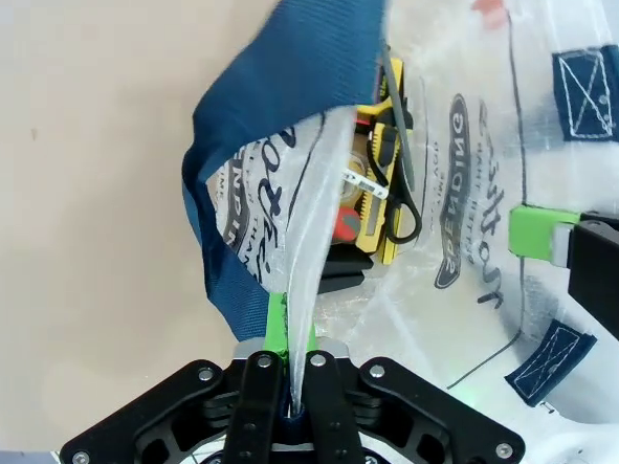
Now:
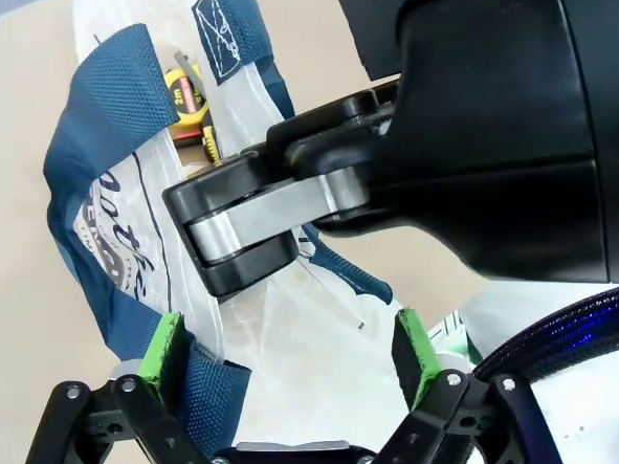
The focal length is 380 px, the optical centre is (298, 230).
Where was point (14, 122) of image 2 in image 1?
[142, 41]
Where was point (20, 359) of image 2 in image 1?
[97, 282]
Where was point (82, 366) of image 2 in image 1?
[162, 302]
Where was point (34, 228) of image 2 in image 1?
[144, 154]
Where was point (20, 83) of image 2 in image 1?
[154, 2]
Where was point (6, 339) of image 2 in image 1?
[88, 260]
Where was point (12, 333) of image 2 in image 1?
[95, 255]
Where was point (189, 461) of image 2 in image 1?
on the gripper
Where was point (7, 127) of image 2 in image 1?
[134, 45]
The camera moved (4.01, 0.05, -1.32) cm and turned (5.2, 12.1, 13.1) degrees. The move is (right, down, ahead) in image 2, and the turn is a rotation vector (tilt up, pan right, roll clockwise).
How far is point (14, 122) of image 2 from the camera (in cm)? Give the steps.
Same point in image 1: (142, 41)
Lens distortion: too large to triangulate
Depth by eye ≈ 29.9 cm
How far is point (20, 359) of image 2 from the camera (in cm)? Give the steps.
Same point in image 1: (97, 282)
Lens distortion: too large to triangulate
Depth by eye ≈ 31.7 cm
